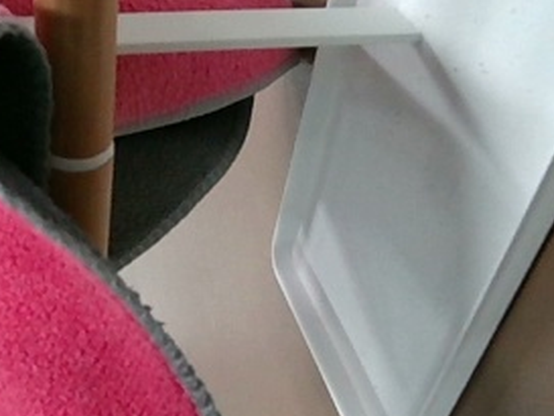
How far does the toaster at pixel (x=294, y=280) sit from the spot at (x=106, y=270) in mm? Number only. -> can't see any toaster
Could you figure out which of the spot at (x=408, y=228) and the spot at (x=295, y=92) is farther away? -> spot at (x=295, y=92)
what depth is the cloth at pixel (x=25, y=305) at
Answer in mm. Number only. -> 155
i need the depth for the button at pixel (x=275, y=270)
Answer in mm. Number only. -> button not found
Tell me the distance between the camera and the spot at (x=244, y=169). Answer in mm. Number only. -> 357
